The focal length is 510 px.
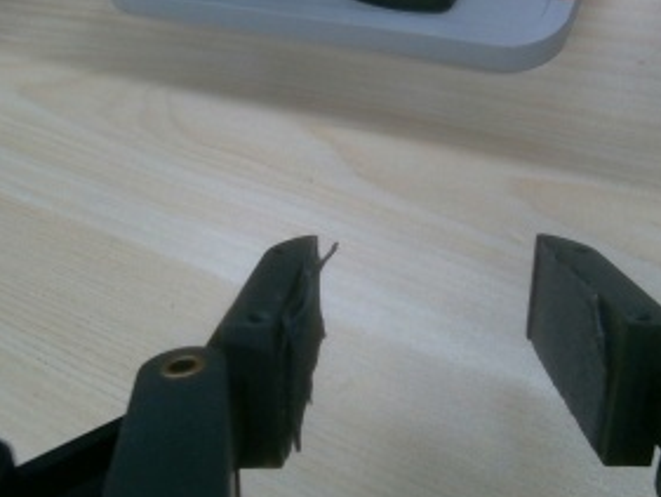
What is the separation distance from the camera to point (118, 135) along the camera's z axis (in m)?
0.228

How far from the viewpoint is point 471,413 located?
13.7 centimetres

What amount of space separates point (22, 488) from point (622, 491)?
0.124 m

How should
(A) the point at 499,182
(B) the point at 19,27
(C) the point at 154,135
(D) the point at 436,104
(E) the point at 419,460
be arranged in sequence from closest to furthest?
1. (E) the point at 419,460
2. (A) the point at 499,182
3. (D) the point at 436,104
4. (C) the point at 154,135
5. (B) the point at 19,27

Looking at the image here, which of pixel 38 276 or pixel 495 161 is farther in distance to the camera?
pixel 38 276

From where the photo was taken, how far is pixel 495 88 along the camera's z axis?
185 mm

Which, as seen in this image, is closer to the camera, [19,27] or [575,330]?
[575,330]

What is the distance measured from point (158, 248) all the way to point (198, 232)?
1.6cm

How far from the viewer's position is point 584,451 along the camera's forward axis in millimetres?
124

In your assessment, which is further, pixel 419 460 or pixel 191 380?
pixel 419 460

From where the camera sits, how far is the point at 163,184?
0.681 feet

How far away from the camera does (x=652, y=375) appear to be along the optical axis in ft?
0.218

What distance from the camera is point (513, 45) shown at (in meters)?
0.179

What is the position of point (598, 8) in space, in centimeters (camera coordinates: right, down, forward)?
(10.5, -9.4, 18.9)

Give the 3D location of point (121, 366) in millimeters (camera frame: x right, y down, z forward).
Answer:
(-68, 38, 175)

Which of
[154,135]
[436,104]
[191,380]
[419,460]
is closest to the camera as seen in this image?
[191,380]

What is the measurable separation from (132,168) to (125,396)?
0.094 metres

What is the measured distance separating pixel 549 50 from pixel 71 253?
194 mm

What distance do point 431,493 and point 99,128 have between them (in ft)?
0.658

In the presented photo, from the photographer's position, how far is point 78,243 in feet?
0.672

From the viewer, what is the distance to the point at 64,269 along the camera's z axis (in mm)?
201

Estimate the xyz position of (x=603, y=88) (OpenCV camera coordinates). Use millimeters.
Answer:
(96, -57, 171)

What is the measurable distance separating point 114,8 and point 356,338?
23.1 centimetres
